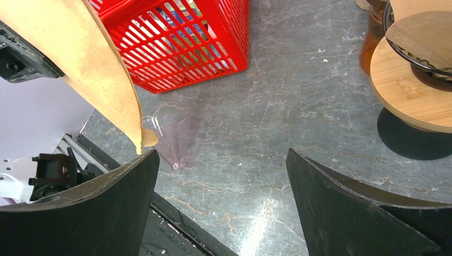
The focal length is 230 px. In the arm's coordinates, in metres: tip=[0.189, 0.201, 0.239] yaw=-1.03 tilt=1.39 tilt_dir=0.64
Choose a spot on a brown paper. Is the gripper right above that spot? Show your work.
Brown paper: pixel (419, 33)
Where the gripper would land: (298, 204)
Gap right in the image ≈ 0.125 m
Gap up in the image ≈ 0.057 m
Image right, in the arm's axes = (cos(yaw), sin(yaw)) = (cos(-1.03), sin(-1.03)) = (0.515, -0.857)
Image up, in the arm's axes = (-sin(yaw), cos(yaw)) = (0.857, 0.515)
Move = gap right * image right + gap up * image up = 0.125 * (0.515, -0.857) + 0.057 * (0.857, 0.515) = (0.113, -0.078) m
Goal = tip + move = (0.189, 0.201) + (0.113, -0.078) = (0.302, 0.123) m
Distance to move = sqrt(0.113^2 + (-0.078)^2) = 0.137 m
Lined up (within 0.02 m)? 0.137 >= 0.02, so no
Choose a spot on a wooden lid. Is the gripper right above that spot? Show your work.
Wooden lid: pixel (418, 101)
Where the gripper would land: (298, 204)
Gap right in the image ≈ 0.135 m
Gap up in the image ≈ 0.050 m
Image right, in the arm's axes = (cos(yaw), sin(yaw)) = (cos(-1.03), sin(-1.03)) = (0.515, -0.857)
Image up, in the arm's axes = (-sin(yaw), cos(yaw)) = (0.857, 0.515)
Move = gap right * image right + gap up * image up = 0.135 * (0.515, -0.857) + 0.050 * (0.857, 0.515) = (0.112, -0.090) m
Goal = tip + move = (0.189, 0.201) + (0.112, -0.090) = (0.301, 0.111) m
Distance to move = sqrt(0.112^2 + (-0.090)^2) = 0.144 m
Lined up (within 0.02 m)? 0.144 >= 0.02, so no
